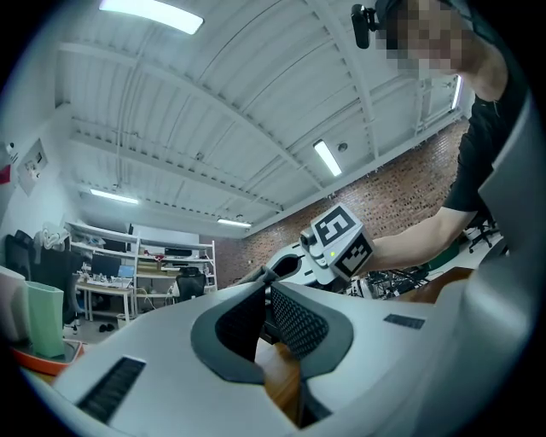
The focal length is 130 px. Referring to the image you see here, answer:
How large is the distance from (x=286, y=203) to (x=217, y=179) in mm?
2555

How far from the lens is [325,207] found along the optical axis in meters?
3.667

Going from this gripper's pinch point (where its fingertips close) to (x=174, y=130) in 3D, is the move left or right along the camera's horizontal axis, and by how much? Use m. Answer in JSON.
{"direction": "left", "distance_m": 1.567}

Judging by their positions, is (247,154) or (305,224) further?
(305,224)

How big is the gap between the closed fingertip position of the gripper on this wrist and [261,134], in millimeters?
2257

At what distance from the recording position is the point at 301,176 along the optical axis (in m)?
3.322

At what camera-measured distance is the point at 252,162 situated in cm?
260.2

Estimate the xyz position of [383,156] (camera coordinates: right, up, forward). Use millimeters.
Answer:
(3112, 1720, 2722)

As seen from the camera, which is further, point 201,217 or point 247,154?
point 201,217

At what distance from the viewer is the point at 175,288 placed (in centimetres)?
187.0

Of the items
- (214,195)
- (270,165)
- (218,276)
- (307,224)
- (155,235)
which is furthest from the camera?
(218,276)

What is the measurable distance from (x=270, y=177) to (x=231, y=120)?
66.24 inches

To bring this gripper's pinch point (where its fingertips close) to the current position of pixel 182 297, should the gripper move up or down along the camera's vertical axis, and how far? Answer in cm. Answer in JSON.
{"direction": "down", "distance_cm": 123.2}

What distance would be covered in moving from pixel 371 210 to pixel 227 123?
3.663 meters

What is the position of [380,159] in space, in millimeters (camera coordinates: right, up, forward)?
(3033, 1645, 2765)

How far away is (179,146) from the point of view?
1.819 m

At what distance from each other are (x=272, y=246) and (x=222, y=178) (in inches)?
116.45

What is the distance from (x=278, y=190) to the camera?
12.454 feet

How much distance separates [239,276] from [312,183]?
502.1 cm

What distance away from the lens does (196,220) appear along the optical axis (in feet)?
13.906

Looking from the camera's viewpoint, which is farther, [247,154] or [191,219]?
[191,219]

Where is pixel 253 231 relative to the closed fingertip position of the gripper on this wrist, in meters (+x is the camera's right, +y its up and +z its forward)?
(-0.791, -0.536, 5.392)

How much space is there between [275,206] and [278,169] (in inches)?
67.66

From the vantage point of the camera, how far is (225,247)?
6.868 metres

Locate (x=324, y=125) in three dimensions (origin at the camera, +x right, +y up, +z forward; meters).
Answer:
(1.001, 1.773, 2.035)

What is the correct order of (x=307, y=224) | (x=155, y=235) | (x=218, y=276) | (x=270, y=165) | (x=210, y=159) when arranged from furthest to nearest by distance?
1. (x=218, y=276)
2. (x=155, y=235)
3. (x=307, y=224)
4. (x=270, y=165)
5. (x=210, y=159)

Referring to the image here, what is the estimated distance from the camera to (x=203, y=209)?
3.912 meters
